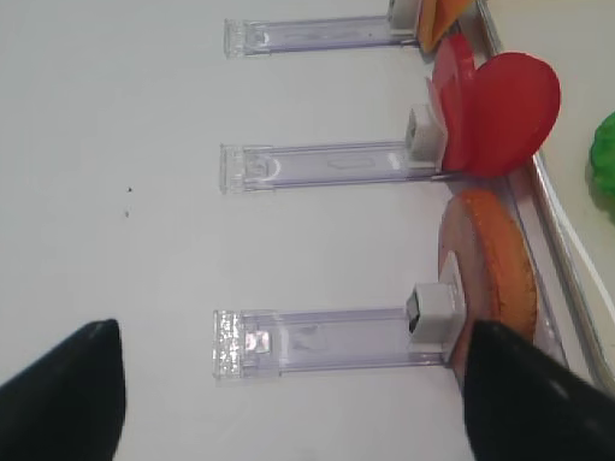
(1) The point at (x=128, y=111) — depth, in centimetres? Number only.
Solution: 44.7
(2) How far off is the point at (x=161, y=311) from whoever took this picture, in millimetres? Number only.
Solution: 351
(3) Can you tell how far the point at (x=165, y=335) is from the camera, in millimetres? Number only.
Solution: 342
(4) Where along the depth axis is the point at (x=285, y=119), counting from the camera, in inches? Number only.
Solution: 17.1
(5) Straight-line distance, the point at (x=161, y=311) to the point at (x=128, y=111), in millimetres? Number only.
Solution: 177
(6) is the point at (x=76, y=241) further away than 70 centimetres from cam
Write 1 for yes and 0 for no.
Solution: 0
